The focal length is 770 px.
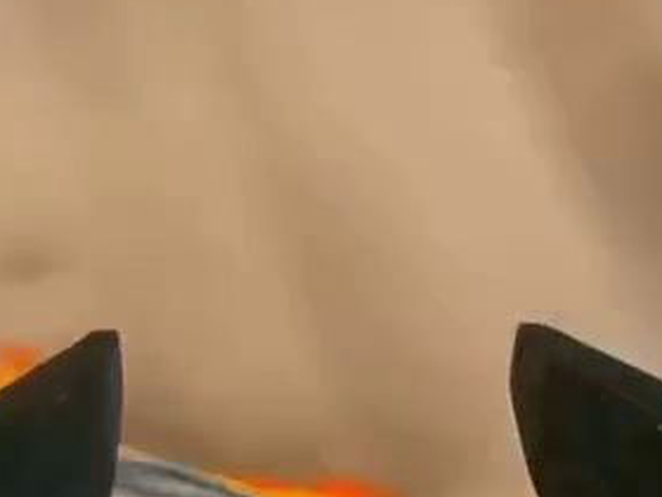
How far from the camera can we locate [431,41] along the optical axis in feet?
0.833

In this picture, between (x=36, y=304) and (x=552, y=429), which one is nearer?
(x=552, y=429)

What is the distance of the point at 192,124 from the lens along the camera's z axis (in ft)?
0.834

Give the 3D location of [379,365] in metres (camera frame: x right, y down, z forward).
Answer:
(0.014, 0.036, 0.242)

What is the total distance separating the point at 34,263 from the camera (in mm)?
251

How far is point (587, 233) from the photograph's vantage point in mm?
244

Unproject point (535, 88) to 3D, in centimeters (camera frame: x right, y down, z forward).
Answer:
(6.3, -5.0, 25.0)

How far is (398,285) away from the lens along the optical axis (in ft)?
0.802

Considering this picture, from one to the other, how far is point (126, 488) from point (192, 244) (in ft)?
0.274

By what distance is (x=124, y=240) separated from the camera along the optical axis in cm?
25.0

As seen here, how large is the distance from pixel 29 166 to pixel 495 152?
155 millimetres

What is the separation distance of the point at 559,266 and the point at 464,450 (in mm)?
63

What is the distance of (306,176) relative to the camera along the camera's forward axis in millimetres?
250

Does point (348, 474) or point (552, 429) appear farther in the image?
point (348, 474)

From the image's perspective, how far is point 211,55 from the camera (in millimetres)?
257

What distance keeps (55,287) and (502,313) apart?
5.68 inches

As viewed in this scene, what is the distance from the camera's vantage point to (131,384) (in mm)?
244

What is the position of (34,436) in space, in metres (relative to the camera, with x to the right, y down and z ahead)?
(-0.028, 0.018, 0.070)

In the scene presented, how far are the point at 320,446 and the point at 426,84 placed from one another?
0.392 feet

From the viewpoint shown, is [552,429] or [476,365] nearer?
[552,429]

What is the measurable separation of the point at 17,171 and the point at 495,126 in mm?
160
